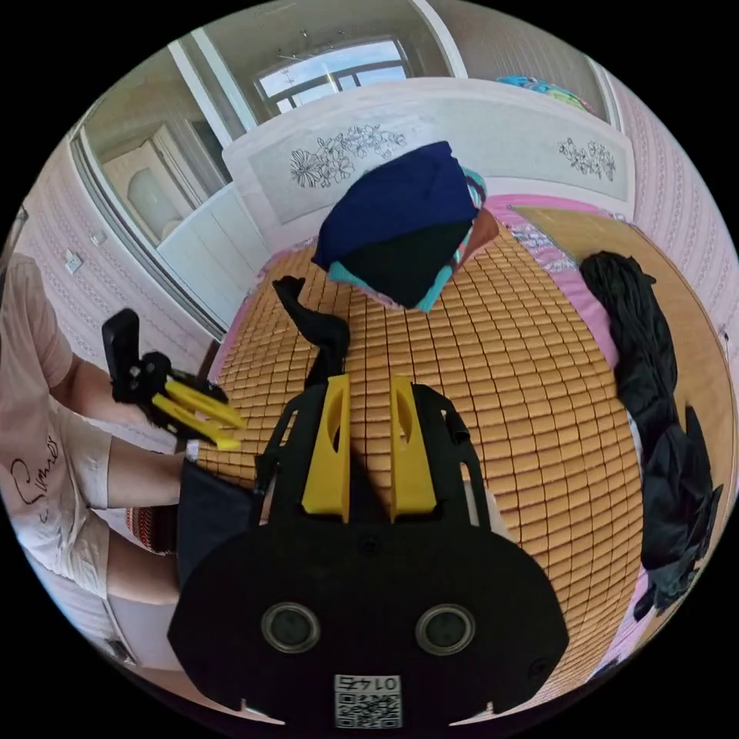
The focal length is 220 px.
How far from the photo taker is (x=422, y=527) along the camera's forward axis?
4.8 centimetres

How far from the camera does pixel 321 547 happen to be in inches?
1.72

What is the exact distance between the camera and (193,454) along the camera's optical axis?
43.6cm

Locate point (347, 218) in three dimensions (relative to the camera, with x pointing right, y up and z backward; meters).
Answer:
(-0.038, 0.332, -0.378)

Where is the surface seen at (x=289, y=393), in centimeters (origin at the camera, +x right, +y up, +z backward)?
(-16.5, -3.4, -44.8)

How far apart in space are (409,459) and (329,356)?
0.389m

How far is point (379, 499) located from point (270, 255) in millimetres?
1035

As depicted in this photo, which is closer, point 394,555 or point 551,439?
point 394,555

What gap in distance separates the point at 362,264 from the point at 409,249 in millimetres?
95

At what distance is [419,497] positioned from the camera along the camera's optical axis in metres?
0.060

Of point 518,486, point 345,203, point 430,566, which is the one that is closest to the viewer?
point 430,566

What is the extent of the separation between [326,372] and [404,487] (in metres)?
0.391

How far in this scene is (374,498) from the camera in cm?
30.3

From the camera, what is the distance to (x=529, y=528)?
0.220m

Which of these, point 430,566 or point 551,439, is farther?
point 551,439

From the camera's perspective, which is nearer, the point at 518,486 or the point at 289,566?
the point at 289,566

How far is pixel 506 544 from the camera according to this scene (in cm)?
4.0

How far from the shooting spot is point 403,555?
0.042 meters

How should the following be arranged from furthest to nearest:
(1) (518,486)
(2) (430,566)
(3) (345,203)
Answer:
(3) (345,203), (1) (518,486), (2) (430,566)

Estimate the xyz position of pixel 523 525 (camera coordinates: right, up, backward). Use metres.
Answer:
(0.234, -0.219, -0.225)

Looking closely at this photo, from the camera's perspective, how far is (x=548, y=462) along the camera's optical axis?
256 mm

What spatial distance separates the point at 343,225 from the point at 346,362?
29.1 centimetres

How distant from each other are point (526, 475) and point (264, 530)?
36.7cm
